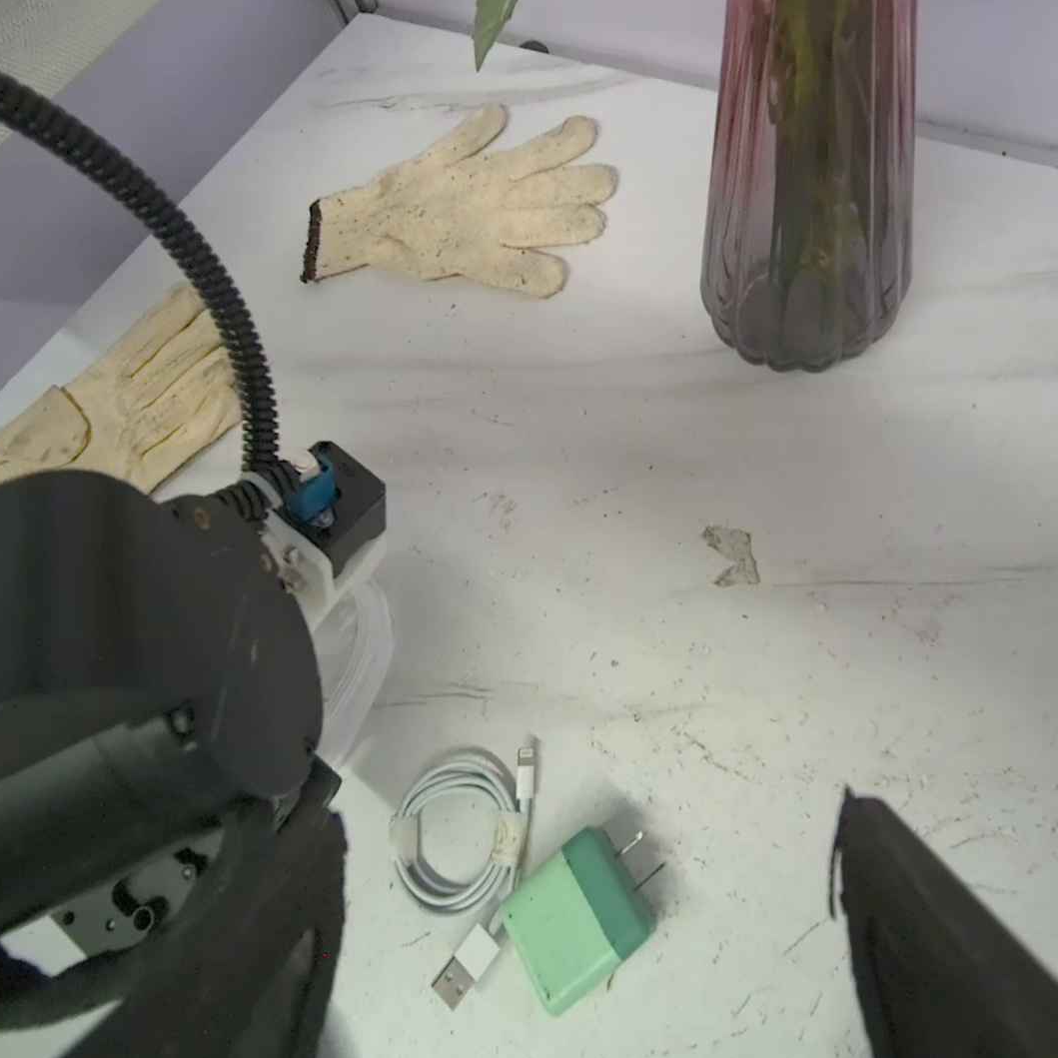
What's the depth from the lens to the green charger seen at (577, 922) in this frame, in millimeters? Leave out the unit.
248

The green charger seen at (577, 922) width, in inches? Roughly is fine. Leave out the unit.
2

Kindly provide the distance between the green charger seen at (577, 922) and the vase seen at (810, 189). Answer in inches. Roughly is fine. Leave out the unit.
11

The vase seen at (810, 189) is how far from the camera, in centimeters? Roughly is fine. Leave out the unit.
27

